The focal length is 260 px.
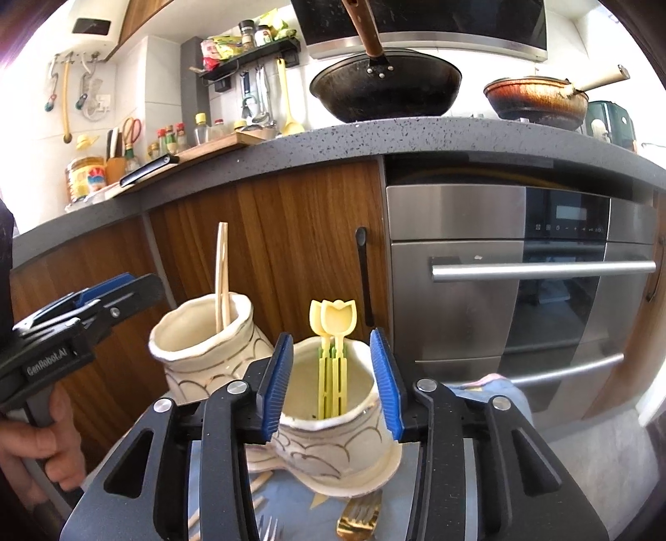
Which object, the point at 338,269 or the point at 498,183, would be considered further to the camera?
the point at 338,269

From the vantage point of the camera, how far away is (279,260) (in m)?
0.391

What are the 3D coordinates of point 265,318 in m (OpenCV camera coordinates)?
(-0.123, 0.078, 0.448)

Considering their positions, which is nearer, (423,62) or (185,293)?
(423,62)

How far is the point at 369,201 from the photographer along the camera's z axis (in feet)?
1.064

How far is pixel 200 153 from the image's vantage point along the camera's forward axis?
28.6cm

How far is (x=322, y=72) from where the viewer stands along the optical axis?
40.4 cm

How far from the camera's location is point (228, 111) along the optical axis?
0.824 meters

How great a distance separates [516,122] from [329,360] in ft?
1.085

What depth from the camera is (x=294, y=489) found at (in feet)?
0.535

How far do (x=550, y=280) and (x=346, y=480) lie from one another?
39.0 cm

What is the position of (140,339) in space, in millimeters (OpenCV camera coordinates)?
(-396, 132, 405)

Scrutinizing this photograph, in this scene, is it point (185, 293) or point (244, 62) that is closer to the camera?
point (185, 293)

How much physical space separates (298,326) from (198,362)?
311 mm

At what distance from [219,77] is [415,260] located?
3.365 ft

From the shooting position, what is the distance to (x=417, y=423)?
6.3 cm

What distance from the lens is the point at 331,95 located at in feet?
1.453
